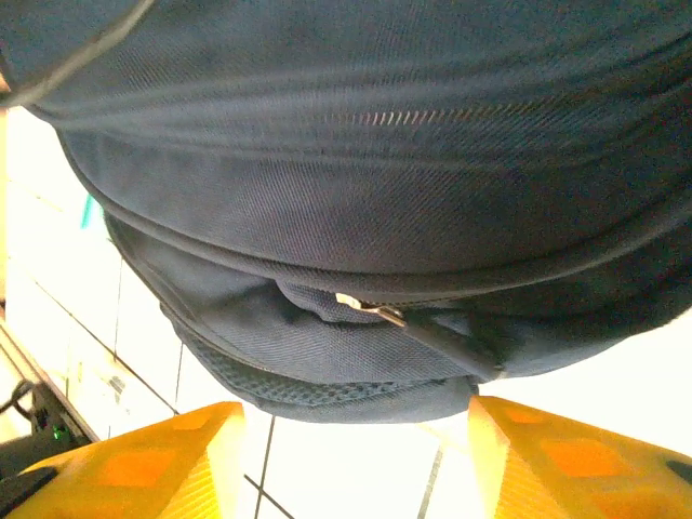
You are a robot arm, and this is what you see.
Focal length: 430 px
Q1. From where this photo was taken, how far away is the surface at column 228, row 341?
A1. 13.8 cm.

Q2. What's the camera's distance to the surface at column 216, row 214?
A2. 12.0 cm.

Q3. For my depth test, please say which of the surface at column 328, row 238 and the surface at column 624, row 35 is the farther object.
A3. The surface at column 328, row 238.

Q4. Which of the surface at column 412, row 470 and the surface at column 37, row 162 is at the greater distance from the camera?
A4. The surface at column 37, row 162.

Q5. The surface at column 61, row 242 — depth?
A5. 43.7 cm.

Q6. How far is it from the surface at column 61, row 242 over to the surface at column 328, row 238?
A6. 44.2 cm.

